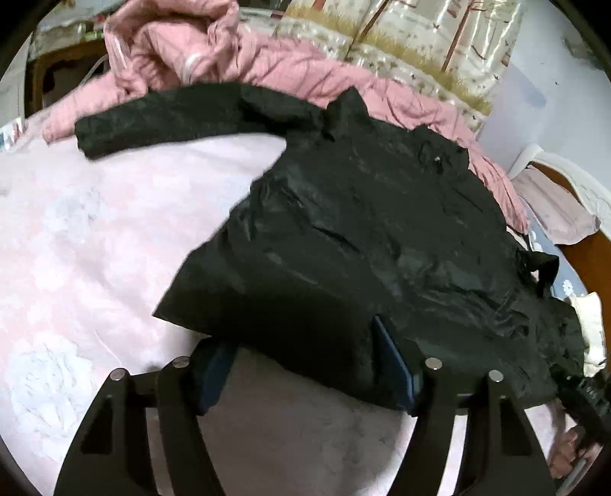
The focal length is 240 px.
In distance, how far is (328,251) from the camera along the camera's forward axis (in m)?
0.14

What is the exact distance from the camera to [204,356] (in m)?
0.08

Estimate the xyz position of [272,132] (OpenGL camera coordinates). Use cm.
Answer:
(-4.8, 18.7, -32.3)

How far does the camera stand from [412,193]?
0.33 m

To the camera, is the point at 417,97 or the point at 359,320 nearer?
the point at 359,320

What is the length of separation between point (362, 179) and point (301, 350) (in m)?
0.25

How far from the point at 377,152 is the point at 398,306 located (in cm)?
33.7

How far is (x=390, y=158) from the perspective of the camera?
15.62 inches

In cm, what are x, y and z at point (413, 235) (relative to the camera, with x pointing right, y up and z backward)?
(11.0, 1.9, -21.6)

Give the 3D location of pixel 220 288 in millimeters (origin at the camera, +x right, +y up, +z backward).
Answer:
(-39, -16, -104)

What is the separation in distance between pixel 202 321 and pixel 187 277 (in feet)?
0.08

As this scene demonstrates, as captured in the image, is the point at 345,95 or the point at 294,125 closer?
the point at 294,125

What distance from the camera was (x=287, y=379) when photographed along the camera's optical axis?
0.11m

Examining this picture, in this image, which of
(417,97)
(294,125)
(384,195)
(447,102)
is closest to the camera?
(384,195)

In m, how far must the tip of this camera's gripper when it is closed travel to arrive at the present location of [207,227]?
0.10

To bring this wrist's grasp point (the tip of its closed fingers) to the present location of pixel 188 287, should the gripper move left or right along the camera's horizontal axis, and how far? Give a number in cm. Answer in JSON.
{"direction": "left", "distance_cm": 5.5}

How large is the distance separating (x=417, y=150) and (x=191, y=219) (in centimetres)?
47.2

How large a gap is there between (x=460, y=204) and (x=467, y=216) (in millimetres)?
35

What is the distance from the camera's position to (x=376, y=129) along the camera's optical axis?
0.42 meters

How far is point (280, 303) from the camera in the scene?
4.24 inches

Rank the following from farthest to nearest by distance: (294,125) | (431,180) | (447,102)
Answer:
(447,102) → (431,180) → (294,125)

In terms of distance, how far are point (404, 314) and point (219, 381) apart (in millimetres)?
121

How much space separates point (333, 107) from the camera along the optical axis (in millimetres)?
351

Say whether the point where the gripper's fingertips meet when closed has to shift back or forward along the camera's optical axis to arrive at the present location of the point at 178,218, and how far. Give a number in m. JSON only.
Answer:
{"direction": "forward", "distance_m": 0.031}

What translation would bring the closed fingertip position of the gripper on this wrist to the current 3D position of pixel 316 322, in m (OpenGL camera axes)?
(0.006, 0.003, 0.023)

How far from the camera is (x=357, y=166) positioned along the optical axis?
317mm

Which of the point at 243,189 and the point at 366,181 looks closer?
the point at 243,189
